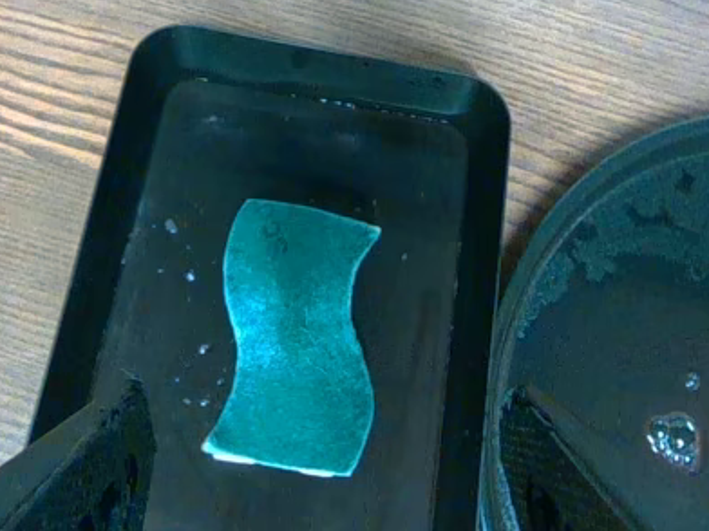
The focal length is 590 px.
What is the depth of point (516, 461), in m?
0.089
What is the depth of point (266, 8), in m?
0.339
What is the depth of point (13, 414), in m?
0.272
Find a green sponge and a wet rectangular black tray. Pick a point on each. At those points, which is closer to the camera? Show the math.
Green sponge: at (293, 425), depth ≈ 24.8 cm
Wet rectangular black tray: at (366, 139), depth ≈ 31.9 cm
Comparison: 24.8 < 31.9
Closer: green sponge
